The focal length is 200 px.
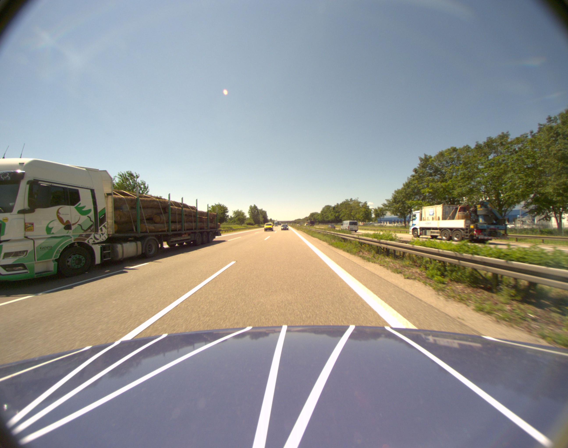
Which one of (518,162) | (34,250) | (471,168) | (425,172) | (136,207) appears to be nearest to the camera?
(34,250)

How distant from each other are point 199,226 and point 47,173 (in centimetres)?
1045

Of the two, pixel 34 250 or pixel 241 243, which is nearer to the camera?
pixel 34 250

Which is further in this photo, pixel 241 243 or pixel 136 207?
pixel 241 243

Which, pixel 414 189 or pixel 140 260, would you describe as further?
pixel 414 189

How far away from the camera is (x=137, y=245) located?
30.7ft

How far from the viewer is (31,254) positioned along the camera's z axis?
5.56 metres

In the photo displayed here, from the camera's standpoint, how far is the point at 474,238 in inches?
657

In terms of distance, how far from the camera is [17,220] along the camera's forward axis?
548cm

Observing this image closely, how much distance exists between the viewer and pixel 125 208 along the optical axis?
9.36 metres

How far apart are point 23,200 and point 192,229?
888cm

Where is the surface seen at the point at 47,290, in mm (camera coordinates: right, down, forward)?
(-6750, 1823, 5658)

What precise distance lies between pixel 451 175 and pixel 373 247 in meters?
50.0

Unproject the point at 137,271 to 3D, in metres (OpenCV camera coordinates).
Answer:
(-5.78, 1.76, 7.79)

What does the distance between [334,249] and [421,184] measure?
165 feet

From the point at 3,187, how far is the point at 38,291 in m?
2.97

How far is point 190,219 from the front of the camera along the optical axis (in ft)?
49.7

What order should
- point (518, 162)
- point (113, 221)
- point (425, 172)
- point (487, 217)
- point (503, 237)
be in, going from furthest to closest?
point (425, 172) → point (518, 162) → point (487, 217) → point (503, 237) → point (113, 221)

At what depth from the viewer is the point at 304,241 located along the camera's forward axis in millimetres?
18161

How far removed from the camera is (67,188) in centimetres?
654

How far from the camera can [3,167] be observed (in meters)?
5.95

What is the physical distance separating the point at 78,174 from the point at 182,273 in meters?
4.95

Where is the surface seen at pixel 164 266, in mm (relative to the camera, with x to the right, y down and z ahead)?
(-5196, 1721, 8607)
